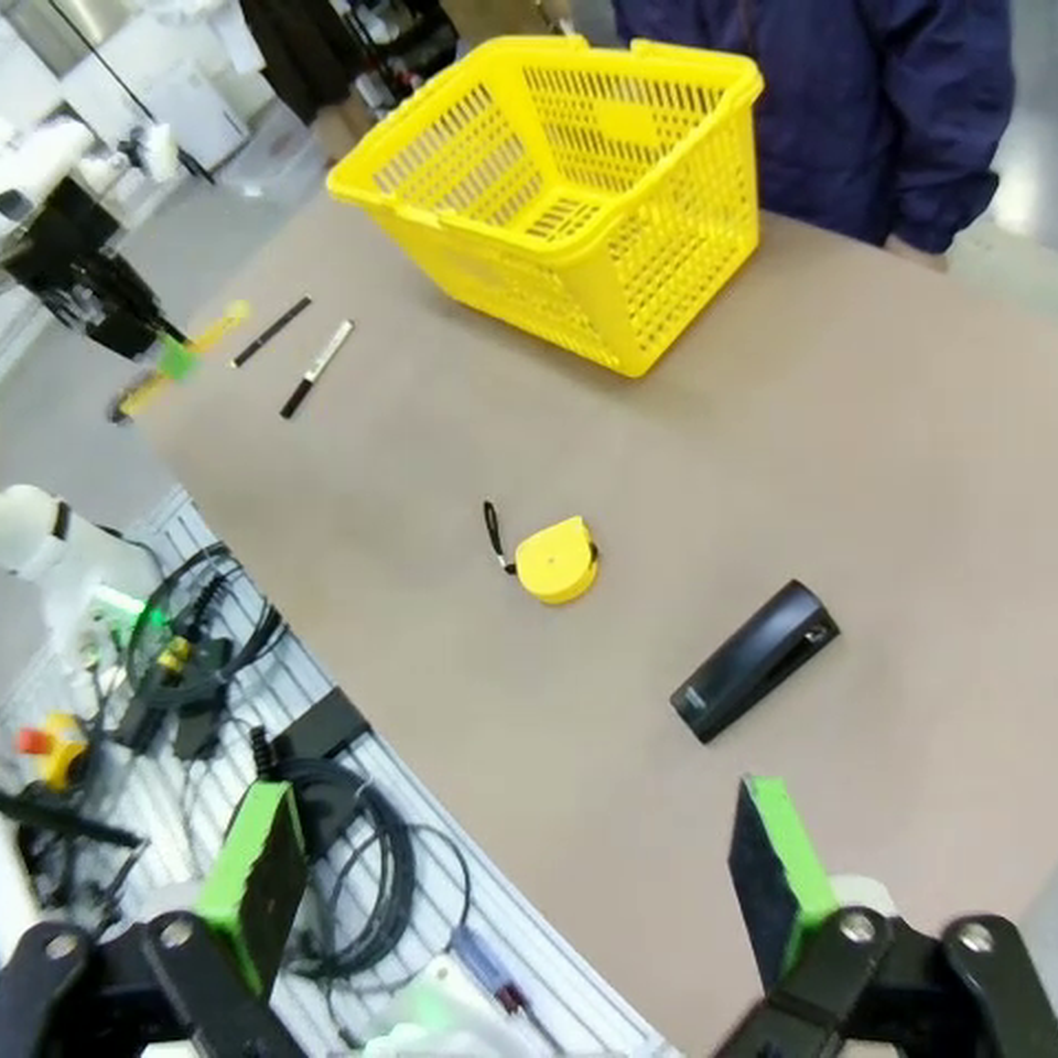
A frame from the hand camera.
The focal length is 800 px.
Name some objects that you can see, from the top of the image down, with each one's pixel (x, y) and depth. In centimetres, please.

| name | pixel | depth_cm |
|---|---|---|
| yellow plastic basket | [583, 199] | 81.8 |
| yellow tape measure | [558, 563] | 59.2 |
| black stapler | [794, 624] | 46.5 |

